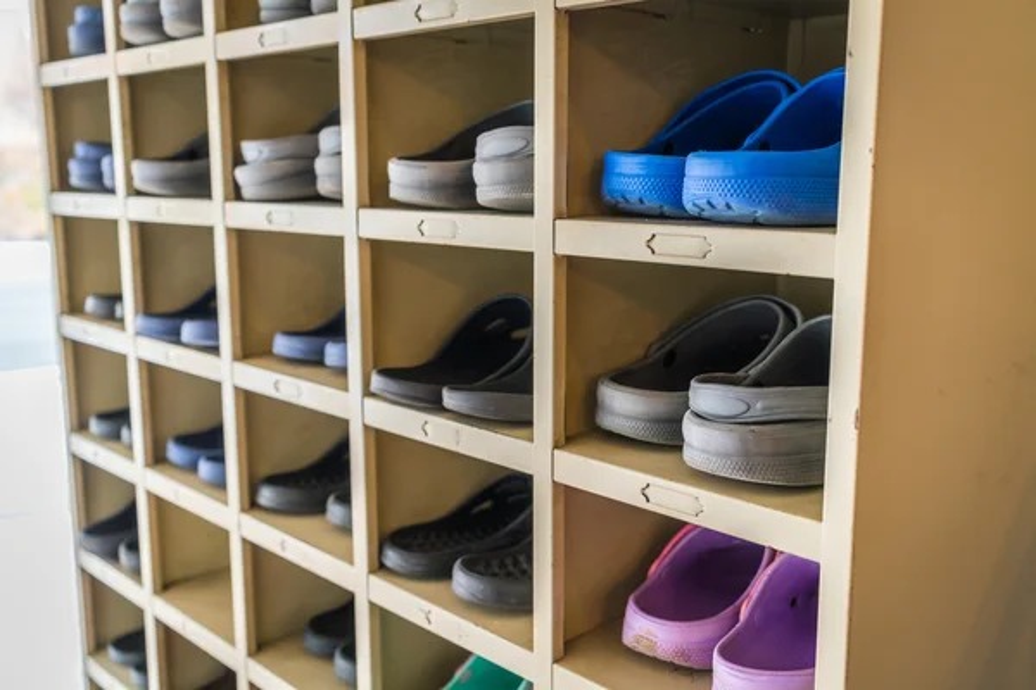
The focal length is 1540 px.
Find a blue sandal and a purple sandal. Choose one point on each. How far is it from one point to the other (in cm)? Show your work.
Blue sandal: at (691, 135), depth: about 134.7 cm
Purple sandal: at (693, 595), depth: about 140.6 cm
Difference across the image: about 41.2 cm
Depth difference = 140.6 - 134.7 = 5.9 cm
Total distance = sqrt(difference across the image^2 + depth difference^2) = sqrt(41.2^2 + 5.9^2) = 41.6 cm
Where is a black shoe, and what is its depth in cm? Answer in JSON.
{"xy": [463, 530], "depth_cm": 157.2}
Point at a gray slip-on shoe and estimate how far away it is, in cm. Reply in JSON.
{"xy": [688, 359], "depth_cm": 140.9}
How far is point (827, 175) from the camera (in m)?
1.157
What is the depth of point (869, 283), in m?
1.090
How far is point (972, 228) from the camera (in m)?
1.171
